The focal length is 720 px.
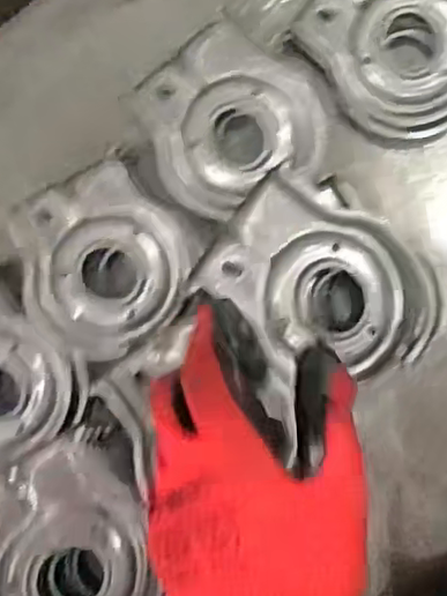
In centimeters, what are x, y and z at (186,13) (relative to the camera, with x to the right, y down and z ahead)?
(-2.9, -21.3, 52.5)

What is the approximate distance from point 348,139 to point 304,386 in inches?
8.33

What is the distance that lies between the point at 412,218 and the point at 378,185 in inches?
1.26

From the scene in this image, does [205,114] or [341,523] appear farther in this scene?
[205,114]

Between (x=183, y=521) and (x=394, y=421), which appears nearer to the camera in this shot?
(x=183, y=521)

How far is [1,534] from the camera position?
1.539 feet

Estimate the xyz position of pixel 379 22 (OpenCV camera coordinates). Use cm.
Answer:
(10.2, -18.2, 45.1)

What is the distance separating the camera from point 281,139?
465 millimetres

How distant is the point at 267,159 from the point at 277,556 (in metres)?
0.266

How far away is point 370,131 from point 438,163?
5.0cm

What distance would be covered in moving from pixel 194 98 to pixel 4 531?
28.9 centimetres

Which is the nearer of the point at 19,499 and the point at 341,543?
the point at 341,543

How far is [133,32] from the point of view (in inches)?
20.55

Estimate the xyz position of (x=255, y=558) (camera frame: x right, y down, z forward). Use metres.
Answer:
(0.012, 0.088, 0.264)

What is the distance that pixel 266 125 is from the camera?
1.527 ft

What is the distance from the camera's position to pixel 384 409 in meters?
0.481

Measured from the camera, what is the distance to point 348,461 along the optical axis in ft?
0.950

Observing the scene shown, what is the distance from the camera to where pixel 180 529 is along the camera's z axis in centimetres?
28.4

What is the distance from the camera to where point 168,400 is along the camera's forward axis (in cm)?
31.2

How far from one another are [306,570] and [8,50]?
16.75 inches

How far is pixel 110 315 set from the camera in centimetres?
50.5
